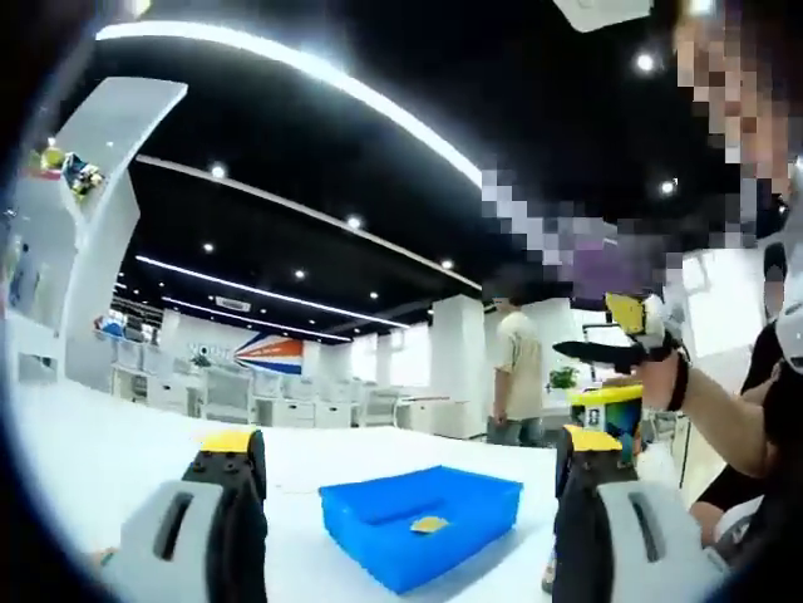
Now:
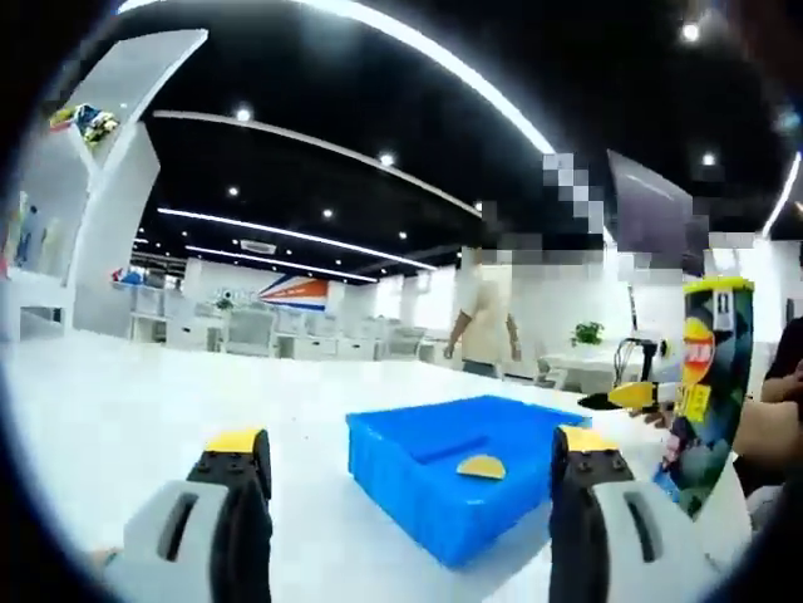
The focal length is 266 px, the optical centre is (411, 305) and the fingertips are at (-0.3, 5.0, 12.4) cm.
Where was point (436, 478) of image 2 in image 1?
[391, 534]
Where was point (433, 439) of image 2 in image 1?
[388, 506]
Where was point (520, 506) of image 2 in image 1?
[462, 552]
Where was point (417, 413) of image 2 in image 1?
[377, 485]
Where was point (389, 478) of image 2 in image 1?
[357, 534]
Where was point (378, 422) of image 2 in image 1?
[345, 494]
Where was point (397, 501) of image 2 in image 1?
[364, 551]
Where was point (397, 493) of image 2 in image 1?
[364, 545]
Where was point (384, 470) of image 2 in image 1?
[352, 529]
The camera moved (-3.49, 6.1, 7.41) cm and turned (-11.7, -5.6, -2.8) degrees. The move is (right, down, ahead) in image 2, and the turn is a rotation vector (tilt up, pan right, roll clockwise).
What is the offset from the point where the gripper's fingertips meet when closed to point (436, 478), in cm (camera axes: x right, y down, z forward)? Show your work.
Same point in image 1: (391, 534)
Lens distortion: too large to triangulate
Depth ≈ 14.2 cm
Right of the camera ≈ 1.6 cm
Down from the camera ≈ 10.8 cm
From the fingertips = (right, down, depth) − fingertips = (1.6, 10.8, 14.2) − (-0.3, 5.0, 12.4) = (1.9, 5.8, 1.8) cm
Between the fingers? no
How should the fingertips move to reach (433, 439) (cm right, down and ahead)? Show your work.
Same point in image 1: (388, 506)
Lens distortion: too large to triangulate
Depth ≈ 27.4 cm
Right of the camera ≈ 2.5 cm
Down from the camera ≈ 15.1 cm
From the fingertips = (right, down, depth) − fingertips = (2.5, 15.1, 27.4) − (-0.3, 5.0, 12.4) = (2.8, 10.1, 15.0) cm
Between the fingers? no
